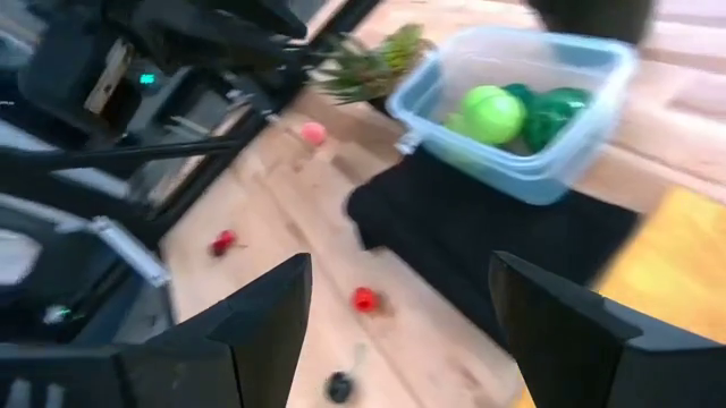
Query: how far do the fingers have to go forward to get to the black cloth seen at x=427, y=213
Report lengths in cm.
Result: 23.9 cm
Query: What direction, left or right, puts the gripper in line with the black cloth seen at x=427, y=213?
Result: Right
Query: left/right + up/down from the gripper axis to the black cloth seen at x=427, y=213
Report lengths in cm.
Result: 4.4 cm right; 7.9 cm down
